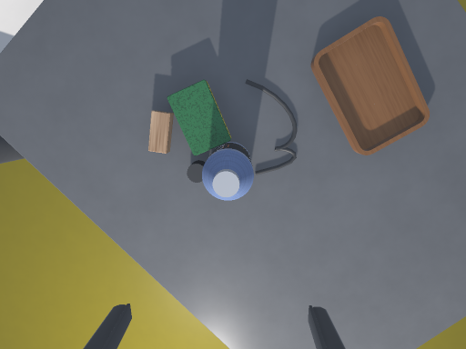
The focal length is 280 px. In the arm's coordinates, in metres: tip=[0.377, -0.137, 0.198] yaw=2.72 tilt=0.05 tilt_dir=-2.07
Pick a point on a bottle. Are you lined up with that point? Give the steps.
Bottle: pixel (227, 176)
Spot straight below the gripper: (232, 188)
Gap right in the image ≈ -0.005 m
Gap up in the image ≈ 0.014 m
Image right, in the arm's axes = (cos(yaw), sin(yaw)) = (cos(2.72), sin(2.72)) = (-0.912, 0.409)
Image up, in the arm's axes = (-sin(yaw), cos(yaw)) = (-0.409, -0.912)
Move = gap right * image right + gap up * image up = -0.005 * (-0.912, 0.409) + 0.014 * (-0.409, -0.912) = (-0.001, -0.015) m
Target = tip + move = (0.377, -0.137) + (-0.001, -0.015) = (0.376, -0.152) m
Distance to move = sqrt((-0.001)^2 + (-0.015)^2) = 0.015 m
Lined up (within 0.02 m)? 0.015 < 0.02, so yes
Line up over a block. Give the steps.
Block: pixel (160, 131)
Spot straight below the gripper: (232, 188)
Gap right in the image ≈ -0.110 m
Gap up in the image ≈ 0.057 m
Image right, in the arm's axes = (cos(yaw), sin(yaw)) = (cos(2.72), sin(2.72)) = (-0.912, 0.409)
Image up, in the arm's axes = (-sin(yaw), cos(yaw)) = (-0.409, -0.912)
Move = gap right * image right + gap up * image up = -0.110 * (-0.912, 0.409) + 0.057 * (-0.409, -0.912) = (0.077, -0.097) m
Target = tip + move = (0.377, -0.137) + (0.077, -0.097) = (0.454, -0.234) m
Distance to move = sqrt(0.077^2 + (-0.097)^2) = 0.124 m
Lined up before the move (within 0.02 m)? 0.124 >= 0.02, so no
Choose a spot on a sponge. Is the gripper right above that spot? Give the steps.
Sponge: pixel (199, 117)
Spot straight below the gripper: (232, 188)
Gap right in the image ≈ -0.051 m
Gap up in the image ≈ 0.076 m
Image right, in the arm's axes = (cos(yaw), sin(yaw)) = (cos(2.72), sin(2.72)) = (-0.912, 0.409)
Image up, in the arm's axes = (-sin(yaw), cos(yaw)) = (-0.409, -0.912)
Move = gap right * image right + gap up * image up = -0.051 * (-0.912, 0.409) + 0.076 * (-0.409, -0.912) = (0.015, -0.090) m
Target = tip + move = (0.377, -0.137) + (0.015, -0.090) = (0.392, -0.227) m
Distance to move = sqrt(0.015^2 + (-0.090)^2) = 0.091 m
Lined up (within 0.02 m)? 0.091 >= 0.02, so no
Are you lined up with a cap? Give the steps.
Cap: pixel (196, 171)
Spot straight below the gripper: (232, 188)
Gap right in the image ≈ -0.058 m
Gap up in the image ≈ -0.003 m
Image right, in the arm's axes = (cos(yaw), sin(yaw)) = (cos(2.72), sin(2.72)) = (-0.912, 0.409)
Image up, in the arm's axes = (-sin(yaw), cos(yaw)) = (-0.409, -0.912)
Move = gap right * image right + gap up * image up = -0.058 * (-0.912, 0.409) + (-0.003) * (-0.409, -0.912) = (0.054, -0.021) m
Target = tip + move = (0.377, -0.137) + (0.054, -0.021) = (0.431, -0.158) m
Distance to move = sqrt(0.054^2 + (-0.021)^2) = 0.058 m
Lined up (within 0.02 m)? 0.058 >= 0.02, so no
